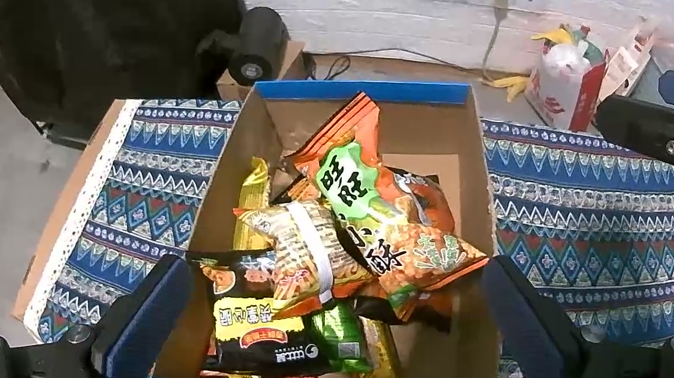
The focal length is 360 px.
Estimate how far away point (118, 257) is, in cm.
38.0
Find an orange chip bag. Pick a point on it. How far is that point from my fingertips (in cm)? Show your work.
Where the fingertips would meet: pixel (333, 248), depth ≈ 13.1 cm
Orange chip bag: pixel (397, 218), depth ≈ 23.1 cm
Forward = object depth − fingertip depth = 23.1 − 13.1 = 10.0 cm
Right of the fingertips ≈ 4.1 cm
Down from the fingertips ≈ 0.7 cm
Straight-line distance = √(forward² + right² + down²) = √(10.0² + 4.1² + 0.7²) = 10.8 cm
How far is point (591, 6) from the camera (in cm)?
73.0
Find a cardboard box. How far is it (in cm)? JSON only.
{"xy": [430, 130], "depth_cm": 38.2}
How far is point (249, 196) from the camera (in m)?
0.326
